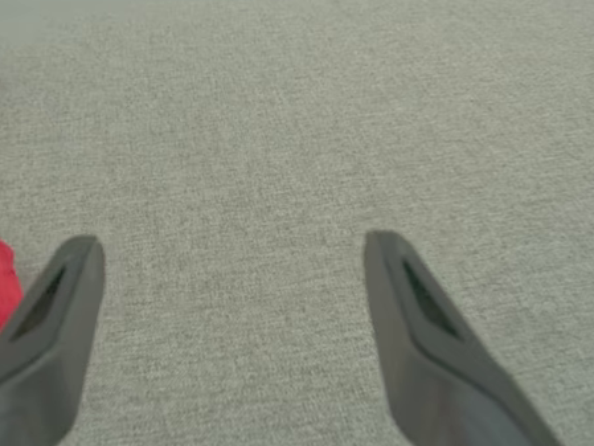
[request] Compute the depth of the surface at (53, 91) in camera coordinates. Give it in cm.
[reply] Approximately 30.3 cm
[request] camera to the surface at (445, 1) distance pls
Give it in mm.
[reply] Approximately 397 mm
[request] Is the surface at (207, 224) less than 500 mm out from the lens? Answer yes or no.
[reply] Yes
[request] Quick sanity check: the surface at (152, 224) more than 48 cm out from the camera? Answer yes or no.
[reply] No
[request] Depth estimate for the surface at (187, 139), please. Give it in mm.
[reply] Approximately 273 mm
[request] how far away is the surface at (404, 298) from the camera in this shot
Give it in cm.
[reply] Approximately 9.2 cm
